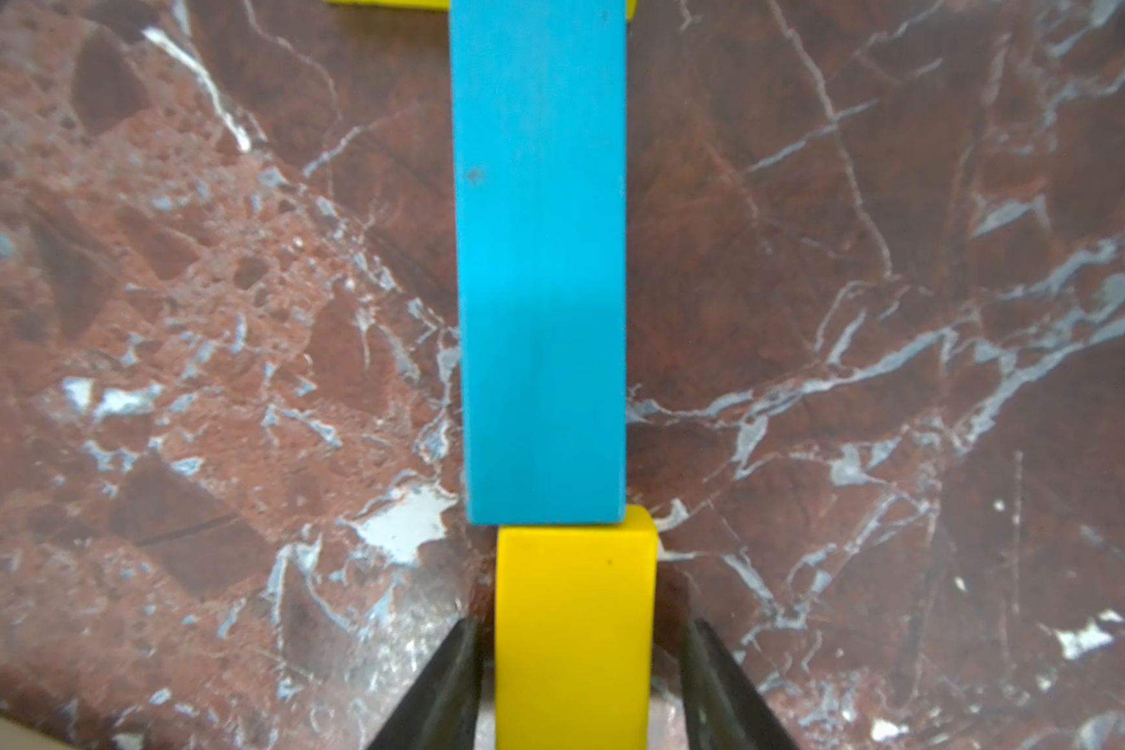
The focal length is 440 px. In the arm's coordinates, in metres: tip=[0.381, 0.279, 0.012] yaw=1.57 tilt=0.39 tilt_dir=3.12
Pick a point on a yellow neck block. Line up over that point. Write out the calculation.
Yellow neck block: pixel (575, 574)
Spot straight below the gripper: (583, 636)
Error right in the image ≈ -0.002 m
Error up in the image ≈ 0.018 m
Image right, in the arm's axes = (cos(yaw), sin(yaw)) = (cos(1.57), sin(1.57)) = (0.001, 1.000)
Image up, in the arm's axes = (-sin(yaw), cos(yaw)) = (-1.000, 0.001)
Move = error right × image right + error up × image up = -0.002 × (0.001, 1.000) + 0.018 × (-1.000, 0.001) = (-0.018, -0.002) m
Target = tip + move = (0.381, 0.279) + (-0.018, -0.002) = (0.363, 0.277) m
Length of the move = √((-0.018)² + (-0.002)²) = 0.018 m
Lined up to begin with (within 0.02 m)? 0.018 < 0.02, so yes
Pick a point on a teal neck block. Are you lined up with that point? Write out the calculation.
Teal neck block: pixel (541, 264)
Spot straight below the gripper: (583, 636)
Error right in the image ≈ -0.008 m
Error up in the image ≈ 0.071 m
Image right, in the arm's axes = (cos(yaw), sin(yaw)) = (cos(1.57), sin(1.57)) = (0.001, 1.000)
Image up, in the arm's axes = (-sin(yaw), cos(yaw)) = (-1.000, 0.001)
Move = error right × image right + error up × image up = -0.008 × (0.001, 1.000) + 0.071 × (-1.000, 0.001) = (-0.071, -0.008) m
Target = tip + move = (0.381, 0.279) + (-0.071, -0.008) = (0.310, 0.271) m
Length of the move = √((-0.071)² + (-0.008)²) = 0.071 m
Lined up (within 0.02 m)? 0.071 ≥ 0.02, so no
